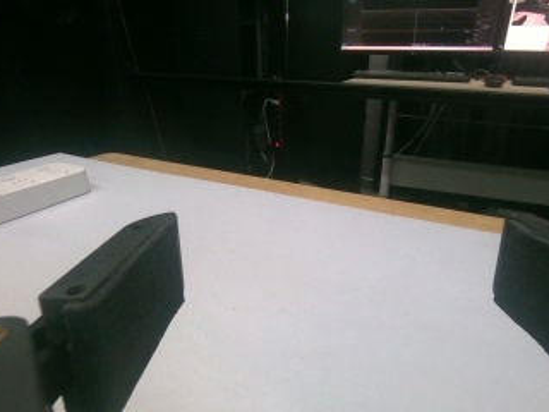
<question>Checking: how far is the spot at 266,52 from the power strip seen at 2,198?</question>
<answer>Best guess: 1.92 m.</answer>
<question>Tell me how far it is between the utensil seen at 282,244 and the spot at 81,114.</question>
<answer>I'd need a view that shows the utensil, and this one doesn't.</answer>
